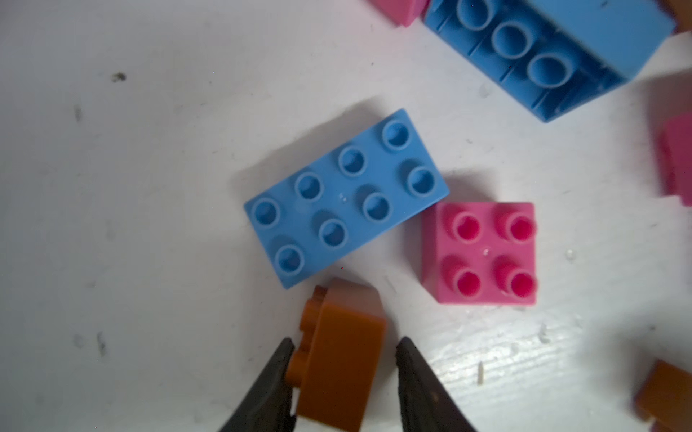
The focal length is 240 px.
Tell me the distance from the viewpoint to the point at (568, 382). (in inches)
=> 3.7in
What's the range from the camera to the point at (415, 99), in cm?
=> 10.1cm
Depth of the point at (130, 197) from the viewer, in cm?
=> 10.5cm
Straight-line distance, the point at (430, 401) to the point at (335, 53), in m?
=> 0.119m
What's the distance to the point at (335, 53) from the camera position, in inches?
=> 4.0in
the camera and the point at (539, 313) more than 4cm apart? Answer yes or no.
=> yes
